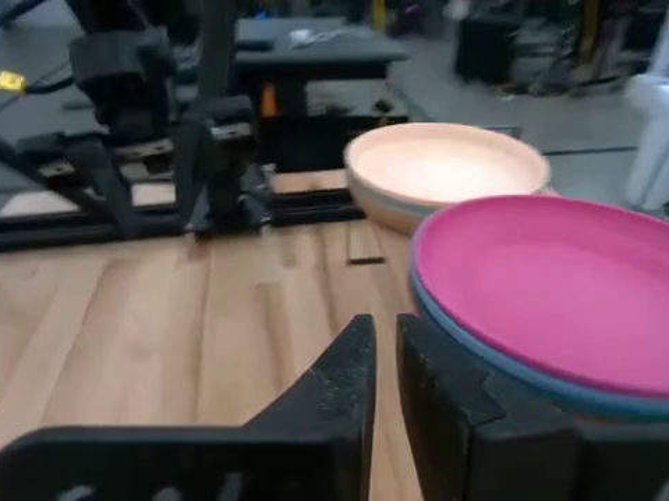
Tell me the distance between the camera and the point at (x=516, y=127).
=> 2.991 m
Which of these is closer to the viewer: the point at (x=88, y=181) or the point at (x=498, y=153)?
=> the point at (x=88, y=181)
Which would the camera see as farther away: the point at (x=297, y=216) or the point at (x=601, y=135)?
=> the point at (x=601, y=135)
Could you tell me how far apart the point at (x=297, y=216) and the point at (x=516, y=127) really are?
=> 2.759 m
Distance between the point at (x=275, y=338) and the point at (x=88, y=181) please
=> 0.238 m
